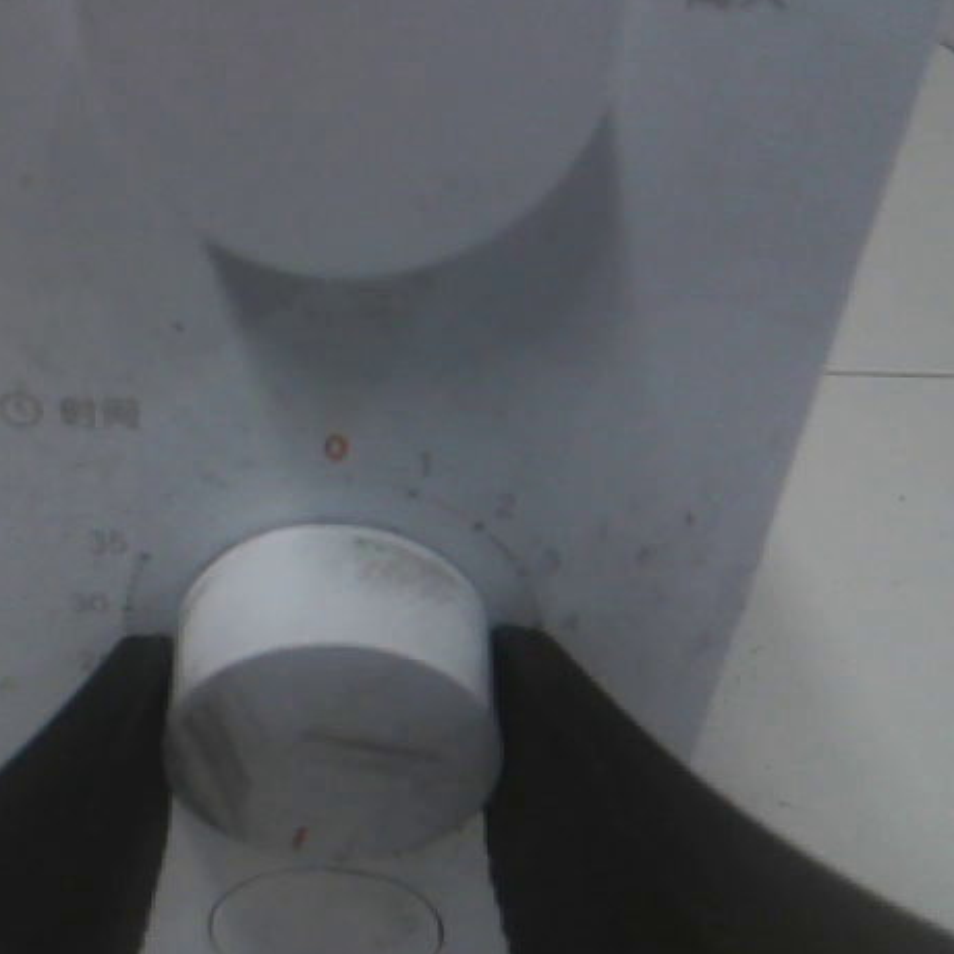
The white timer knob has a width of 1.3 inches.
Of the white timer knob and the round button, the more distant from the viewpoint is the round button.
